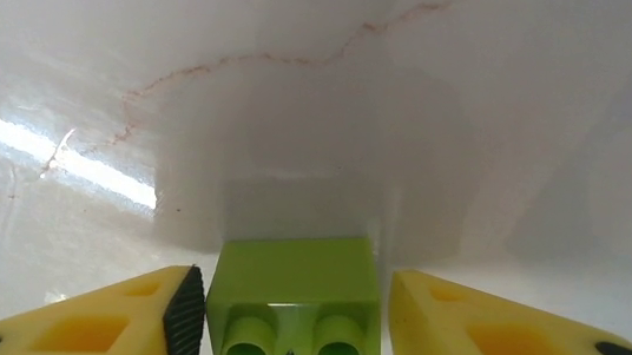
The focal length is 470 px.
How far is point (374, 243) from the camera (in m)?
0.099
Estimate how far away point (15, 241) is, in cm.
10.4
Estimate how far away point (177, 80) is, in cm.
8.9
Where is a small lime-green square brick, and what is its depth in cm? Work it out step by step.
Position in the image: (293, 304)
Opposite edges: (208, 321), (380, 321)
Size in the image = 380 - 208 = 172 px
Actual size: about 3.1 cm
Depth = focal length * actual size / size in the image = 470 * 3.1 / 172 = 8.5 cm
